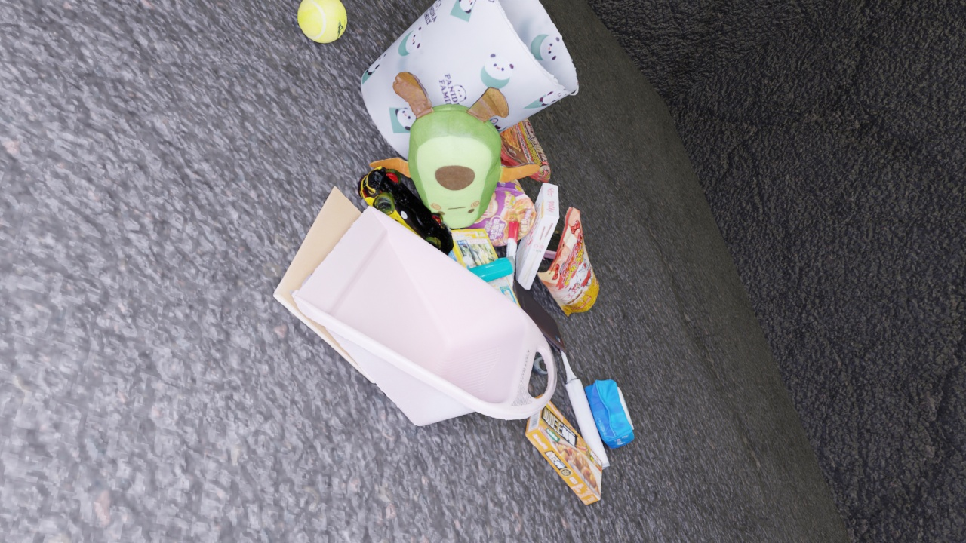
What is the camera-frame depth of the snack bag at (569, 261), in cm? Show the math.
Edges: (566, 211), (591, 307)
True span across the view: about 16.7 cm
Span in the image = sqrt((591 - 566)^2 + (307 - 211)^2) = 99 px
Focal length: about 690 px
Depth = focal length * true span / span in the image = 690 * 16.7 / 99 = 116.4 cm
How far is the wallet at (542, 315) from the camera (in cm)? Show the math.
Edges: (513, 283), (565, 348)
True span across the view: about 13.0 cm
Span in the image = sqrt((565 - 513)^2 + (348 - 283)^2) = 83 px
Depth = focal length * true span / span in the image = 690 * 13.0 / 83 = 108.1 cm
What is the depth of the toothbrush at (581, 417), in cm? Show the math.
Edges: (562, 352), (603, 468)
True span across the view: about 19.3 cm
Span in the image = sqrt((603 - 562)^2 + (468 - 352)^2) = 123 px
Depth = focal length * true span / span in the image = 690 * 19.3 / 123 = 108.3 cm
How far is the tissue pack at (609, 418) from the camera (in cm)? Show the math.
Edges: (598, 380), (621, 446)
True span across the view: about 11.1 cm
Span in the image = sqrt((621 - 598)^2 + (446 - 380)^2) = 70 px
Depth = focal length * true span / span in the image = 690 * 11.1 / 70 = 109.4 cm
